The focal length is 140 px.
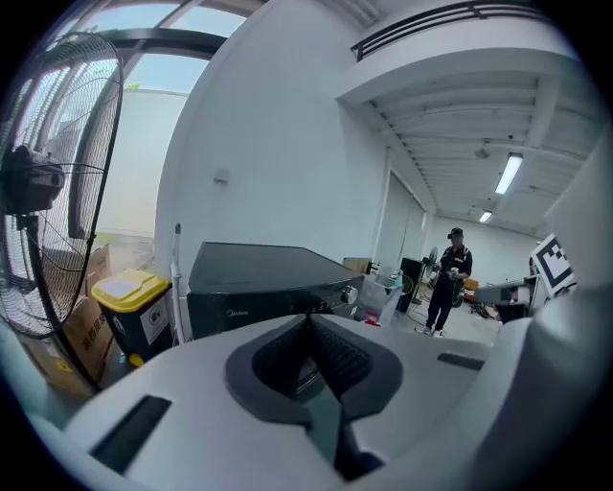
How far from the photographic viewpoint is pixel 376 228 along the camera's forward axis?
1.920 meters

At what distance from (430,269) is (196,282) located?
4.094 metres

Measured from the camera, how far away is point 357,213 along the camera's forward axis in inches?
63.19

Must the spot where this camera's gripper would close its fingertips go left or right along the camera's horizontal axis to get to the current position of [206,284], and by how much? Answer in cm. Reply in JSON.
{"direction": "left", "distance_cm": 23.1}

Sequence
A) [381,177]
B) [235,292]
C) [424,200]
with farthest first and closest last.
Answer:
[424,200], [381,177], [235,292]

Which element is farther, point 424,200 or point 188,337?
point 424,200

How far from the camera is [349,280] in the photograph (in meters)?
0.487

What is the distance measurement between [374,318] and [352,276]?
0.701 metres

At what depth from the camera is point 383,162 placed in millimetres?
1736

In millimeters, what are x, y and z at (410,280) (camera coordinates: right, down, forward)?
(1885, 655, 2243)

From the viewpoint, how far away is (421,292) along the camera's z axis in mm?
3205

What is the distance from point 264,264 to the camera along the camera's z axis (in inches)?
19.47

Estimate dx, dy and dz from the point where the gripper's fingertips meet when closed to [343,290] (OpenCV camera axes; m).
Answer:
(0.119, 0.103, 0.362)

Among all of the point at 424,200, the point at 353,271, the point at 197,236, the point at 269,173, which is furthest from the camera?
the point at 424,200

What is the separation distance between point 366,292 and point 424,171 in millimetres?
2776

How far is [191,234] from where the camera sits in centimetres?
75.0

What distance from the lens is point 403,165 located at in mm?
2094

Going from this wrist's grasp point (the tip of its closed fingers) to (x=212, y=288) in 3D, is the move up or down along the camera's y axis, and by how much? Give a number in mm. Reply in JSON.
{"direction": "down", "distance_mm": 41}

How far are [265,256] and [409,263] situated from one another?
2818 mm

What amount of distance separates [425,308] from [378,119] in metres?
3.758

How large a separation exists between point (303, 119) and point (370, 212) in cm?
131.5

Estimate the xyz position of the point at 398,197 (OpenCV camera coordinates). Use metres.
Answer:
(1.788, -0.916, 2.434)

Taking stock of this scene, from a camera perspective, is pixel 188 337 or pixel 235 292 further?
pixel 188 337

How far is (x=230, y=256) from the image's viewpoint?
503 millimetres

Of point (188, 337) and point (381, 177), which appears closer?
point (188, 337)

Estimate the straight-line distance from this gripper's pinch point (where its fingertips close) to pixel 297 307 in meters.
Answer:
0.282

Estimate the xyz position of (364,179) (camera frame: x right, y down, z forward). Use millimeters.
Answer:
(685, -763, 1551)
